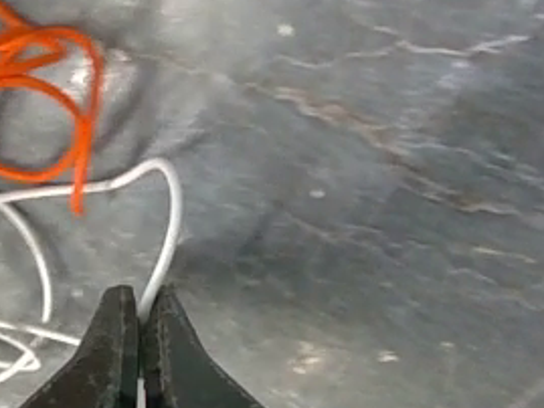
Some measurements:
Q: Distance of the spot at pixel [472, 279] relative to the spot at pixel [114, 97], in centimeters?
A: approximately 7.1 centimeters
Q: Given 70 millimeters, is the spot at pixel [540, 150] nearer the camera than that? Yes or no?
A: no
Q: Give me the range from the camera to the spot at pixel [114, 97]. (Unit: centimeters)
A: approximately 14.6 centimeters
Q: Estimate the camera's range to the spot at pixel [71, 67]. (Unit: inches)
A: approximately 5.7 inches
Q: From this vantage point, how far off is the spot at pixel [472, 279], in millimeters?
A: approximately 142 millimeters
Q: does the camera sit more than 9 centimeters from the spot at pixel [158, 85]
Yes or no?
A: yes
